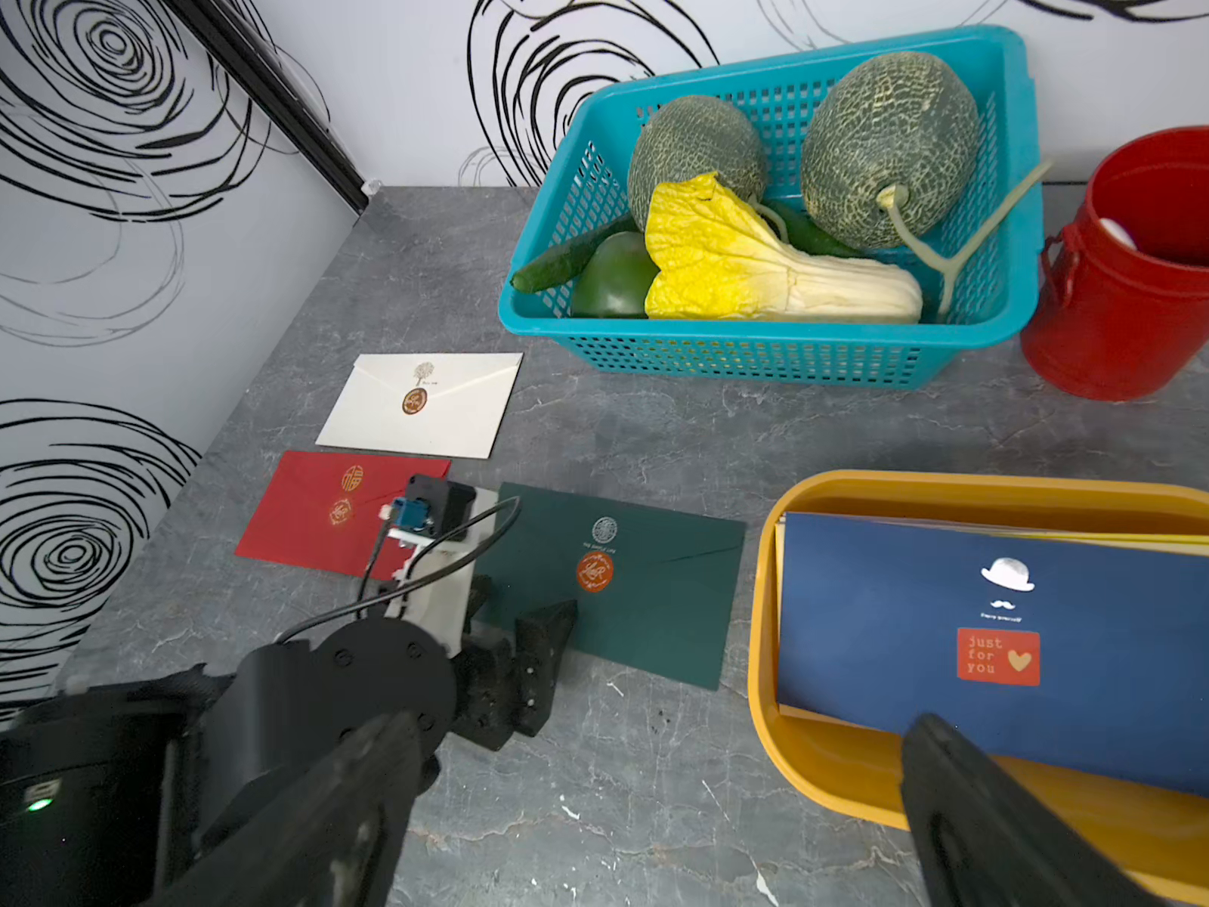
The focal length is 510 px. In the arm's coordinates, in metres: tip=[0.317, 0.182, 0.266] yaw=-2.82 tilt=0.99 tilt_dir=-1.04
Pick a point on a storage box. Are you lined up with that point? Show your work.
Storage box: at (824, 760)
Where the gripper would land if lowered vertically: (773, 746)
Gap right in the image ≈ 0.023 m
Gap up in the image ≈ -0.007 m
Image right, in the arm's axes = (cos(yaw), sin(yaw)) = (cos(-2.82), sin(-2.82)) = (-0.949, -0.316)
Image up, in the arm's axes = (-sin(yaw), cos(yaw)) = (0.316, -0.949)
Move = gap right × image right + gap up × image up = 0.023 × (-0.949, -0.316) + (-0.007) × (0.316, -0.949) = (-0.024, -0.001) m
New position = tip + move = (0.317, 0.182) + (-0.024, -0.001) = (0.293, 0.181) m
Distance to move = √((-0.024)² + (-0.001)²) = 0.024 m
Lined up (within 0.02 m)? 0.024 ≥ 0.02, so no
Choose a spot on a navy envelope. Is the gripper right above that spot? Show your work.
Navy envelope: at (1043, 596)
Where the gripper would land if lowered vertically: (773, 746)
Gap right in the image ≈ 0.140 m
Gap up in the image ≈ 0.062 m
Image right, in the arm's axes = (cos(yaw), sin(yaw)) = (cos(-2.82), sin(-2.82)) = (-0.949, -0.316)
Image up, in the arm's axes = (-sin(yaw), cos(yaw)) = (0.316, -0.949)
Move = gap right × image right + gap up × image up = 0.140 × (-0.949, -0.316) + 0.062 × (0.316, -0.949) = (-0.113, -0.103) m
New position = tip + move = (0.317, 0.182) + (-0.113, -0.103) = (0.204, 0.079) m
Distance to move = √((-0.113)² + (-0.103)²) = 0.153 m
Lined up (within 0.02 m)? 0.153 ≥ 0.02, so no
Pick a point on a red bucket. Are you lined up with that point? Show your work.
Red bucket: at (1123, 330)
Where the gripper would land if lowered vertically: (773, 746)
Gap right in the image ≈ 0.218 m
Gap up in the image ≈ 0.196 m
Image right, in the arm's axes = (cos(yaw), sin(yaw)) = (cos(-2.82), sin(-2.82)) = (-0.949, -0.316)
Image up, in the arm's axes = (-sin(yaw), cos(yaw)) = (0.316, -0.949)
Move = gap right × image right + gap up × image up = 0.218 × (-0.949, -0.316) + 0.196 × (0.316, -0.949) = (-0.145, -0.255) m
New position = tip + move = (0.317, 0.182) + (-0.145, -0.255) = (0.172, -0.073) m
Distance to move = √((-0.145)² + (-0.255)²) = 0.293 m
Lined up (within 0.02 m)? 0.293 ≥ 0.02, so no
